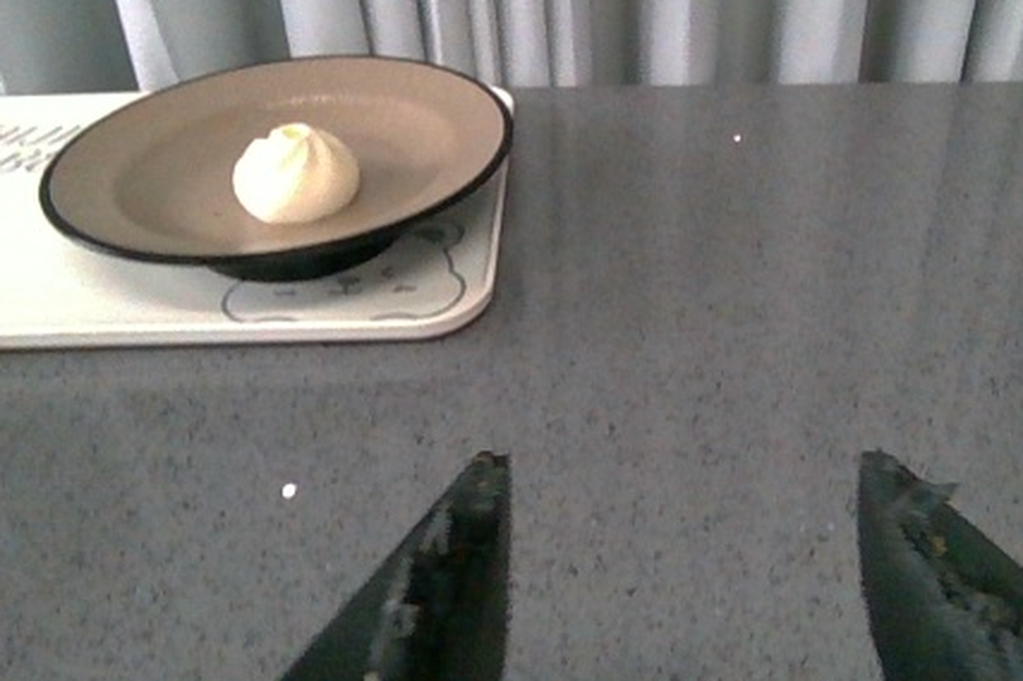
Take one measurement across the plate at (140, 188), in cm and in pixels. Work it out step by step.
Physical size ≈ 21.9 cm
Edge pixels: (40, 198), (509, 146)
Size in pixels = sqrt((509 - 40)^2 + (198 - 146)^2) = 472 px
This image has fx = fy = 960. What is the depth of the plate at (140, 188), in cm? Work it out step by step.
Distance = focal length * physical size / size in pixels = 960 * 21.9 / 472 = 44.5 cm
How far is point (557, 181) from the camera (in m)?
0.557
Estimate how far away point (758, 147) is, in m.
0.596
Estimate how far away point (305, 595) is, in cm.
30.5
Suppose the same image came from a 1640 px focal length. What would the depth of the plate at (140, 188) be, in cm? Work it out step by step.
Distance = focal length * physical size / size in pixels = 1640 * 21.9 / 472 = 76.1 cm
